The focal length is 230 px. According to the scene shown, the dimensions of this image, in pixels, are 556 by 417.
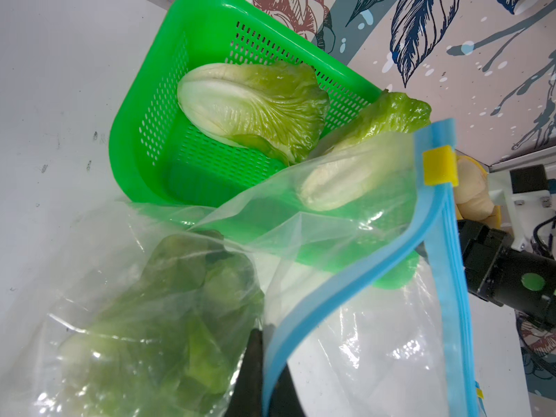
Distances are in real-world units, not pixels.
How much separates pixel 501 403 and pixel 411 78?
62.2 cm

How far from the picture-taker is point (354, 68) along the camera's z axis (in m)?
0.473

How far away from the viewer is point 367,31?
16.25 inches

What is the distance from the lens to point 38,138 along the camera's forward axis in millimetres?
233

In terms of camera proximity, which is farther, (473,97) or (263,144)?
(473,97)

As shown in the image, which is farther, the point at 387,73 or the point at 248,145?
the point at 387,73

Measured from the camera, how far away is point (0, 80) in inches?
8.94

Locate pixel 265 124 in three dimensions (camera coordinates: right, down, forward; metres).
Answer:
(-0.017, -0.099, 0.293)

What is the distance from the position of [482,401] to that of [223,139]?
2.081ft

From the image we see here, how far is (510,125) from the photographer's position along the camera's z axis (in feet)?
1.977

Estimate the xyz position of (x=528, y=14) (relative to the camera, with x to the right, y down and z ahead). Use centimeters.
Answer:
(38.3, -28.1, 38.7)

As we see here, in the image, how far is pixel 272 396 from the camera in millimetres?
64

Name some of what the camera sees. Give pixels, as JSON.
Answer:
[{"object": "clear zipper bag", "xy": [343, 285]}]

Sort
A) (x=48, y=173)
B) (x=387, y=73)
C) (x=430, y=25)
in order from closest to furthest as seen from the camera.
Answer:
(x=48, y=173) → (x=430, y=25) → (x=387, y=73)

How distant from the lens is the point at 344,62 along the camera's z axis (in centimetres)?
46.1

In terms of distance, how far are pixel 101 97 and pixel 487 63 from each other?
0.648m

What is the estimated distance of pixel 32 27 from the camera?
25.1 centimetres

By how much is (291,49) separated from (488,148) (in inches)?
25.82
